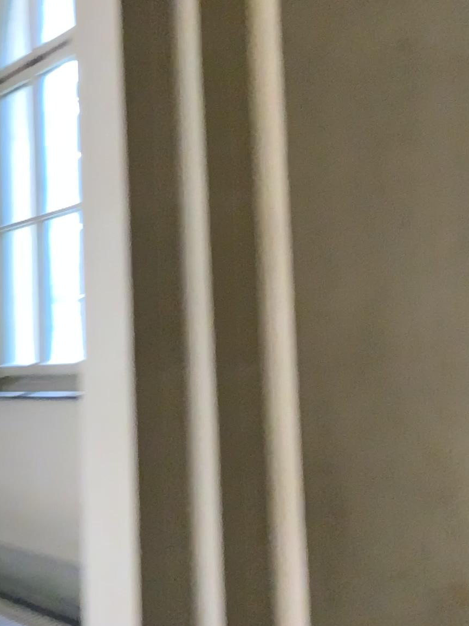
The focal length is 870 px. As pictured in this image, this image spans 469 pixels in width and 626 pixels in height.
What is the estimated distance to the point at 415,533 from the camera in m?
2.41

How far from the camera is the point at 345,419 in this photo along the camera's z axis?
2.41 metres

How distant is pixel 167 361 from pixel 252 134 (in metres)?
0.71

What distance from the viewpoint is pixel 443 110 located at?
8.10ft

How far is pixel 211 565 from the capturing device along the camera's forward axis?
8.09 ft

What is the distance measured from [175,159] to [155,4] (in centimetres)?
48

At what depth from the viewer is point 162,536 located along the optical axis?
2552 mm

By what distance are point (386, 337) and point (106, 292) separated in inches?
32.7

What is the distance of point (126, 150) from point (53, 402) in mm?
2455

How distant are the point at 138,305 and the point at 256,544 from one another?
76 cm

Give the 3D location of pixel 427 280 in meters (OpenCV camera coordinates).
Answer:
(0.55, -0.09, 2.45)

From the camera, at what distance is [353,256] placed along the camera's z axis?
2441 millimetres

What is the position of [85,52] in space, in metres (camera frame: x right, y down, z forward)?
(-0.46, -0.80, 2.65)

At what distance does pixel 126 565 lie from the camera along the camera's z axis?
2.52 meters

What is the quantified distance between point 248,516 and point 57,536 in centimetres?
247

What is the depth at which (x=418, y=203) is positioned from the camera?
2463 mm

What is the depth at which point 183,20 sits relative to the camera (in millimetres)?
2523

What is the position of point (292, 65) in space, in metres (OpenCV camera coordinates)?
(0.17, -0.70, 2.43)
